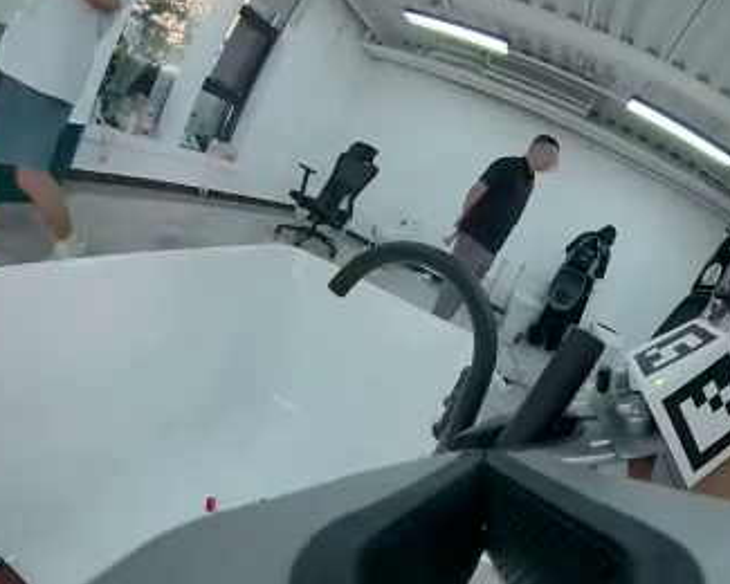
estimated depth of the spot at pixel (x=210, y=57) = 285 cm
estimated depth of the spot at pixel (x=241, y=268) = 100 cm
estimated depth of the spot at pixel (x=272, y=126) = 387 cm
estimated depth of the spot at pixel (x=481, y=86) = 349 cm
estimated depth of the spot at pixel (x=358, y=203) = 457 cm
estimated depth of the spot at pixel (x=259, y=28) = 318 cm
